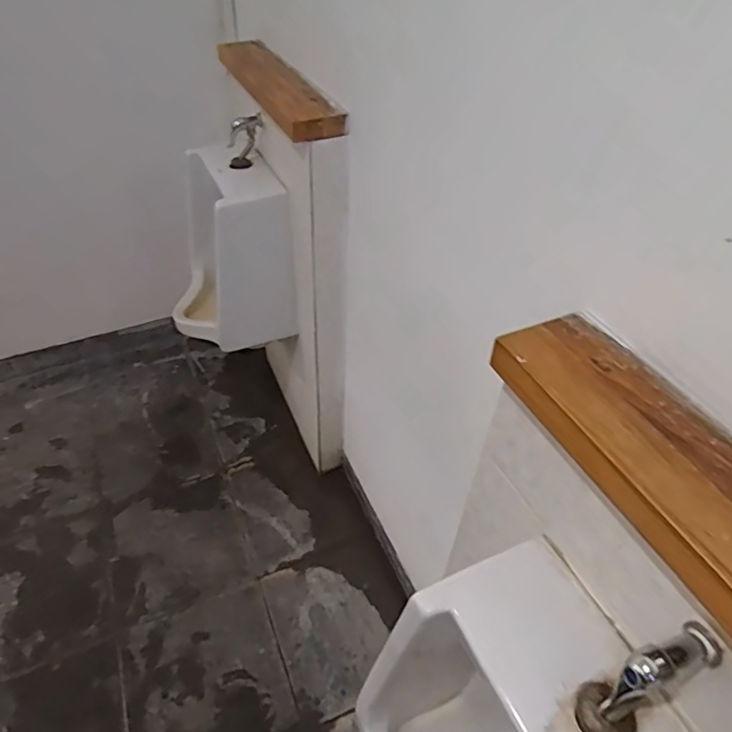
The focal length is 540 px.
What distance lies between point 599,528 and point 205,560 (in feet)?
4.45

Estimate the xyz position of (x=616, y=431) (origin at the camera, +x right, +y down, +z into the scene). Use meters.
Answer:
(0.219, 0.056, 0.496)

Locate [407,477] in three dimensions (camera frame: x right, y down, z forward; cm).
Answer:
(11.4, 31.0, 155.2)

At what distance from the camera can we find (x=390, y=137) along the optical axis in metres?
1.13

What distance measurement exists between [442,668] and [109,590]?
114.9 cm

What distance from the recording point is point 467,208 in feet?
4.27

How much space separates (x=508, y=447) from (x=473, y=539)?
21.4 cm

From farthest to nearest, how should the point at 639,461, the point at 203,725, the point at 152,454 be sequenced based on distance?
the point at 152,454 > the point at 203,725 > the point at 639,461

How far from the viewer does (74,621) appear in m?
1.48

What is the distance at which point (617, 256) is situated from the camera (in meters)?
1.34

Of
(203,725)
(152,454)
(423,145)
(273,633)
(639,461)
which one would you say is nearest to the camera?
(639,461)

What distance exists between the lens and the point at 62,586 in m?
1.55

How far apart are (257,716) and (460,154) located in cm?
143.7

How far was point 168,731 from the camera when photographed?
4.341 ft

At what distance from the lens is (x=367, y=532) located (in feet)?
5.49

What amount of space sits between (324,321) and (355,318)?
8.6 cm

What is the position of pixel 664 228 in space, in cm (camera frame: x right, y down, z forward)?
(69.3, -32.2, 129.6)

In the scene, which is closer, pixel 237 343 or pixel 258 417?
pixel 237 343

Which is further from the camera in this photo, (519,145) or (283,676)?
(283,676)

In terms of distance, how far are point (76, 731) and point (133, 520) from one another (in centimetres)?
56.1

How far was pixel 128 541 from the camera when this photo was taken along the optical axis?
1664mm

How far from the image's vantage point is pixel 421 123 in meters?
1.16

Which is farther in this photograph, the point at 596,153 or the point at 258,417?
the point at 258,417
